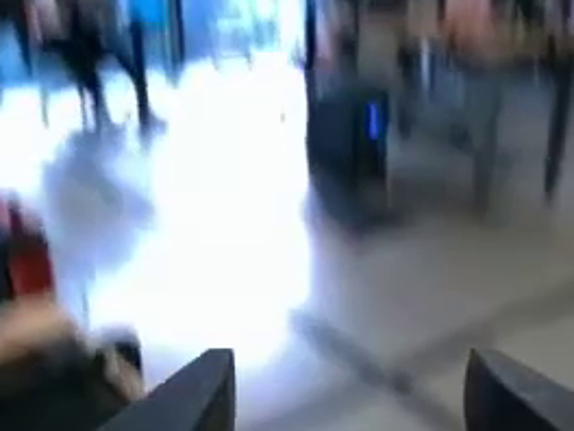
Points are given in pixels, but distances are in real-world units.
The direct distance between pixel [438, 168] and pixel [338, 214] works out to 0.83 m.
Pixel [338, 214] lies at roughly 3.35 m from the camera.
Relative to the camera, pixel [201, 214] sits at a depth of 3.38 m.
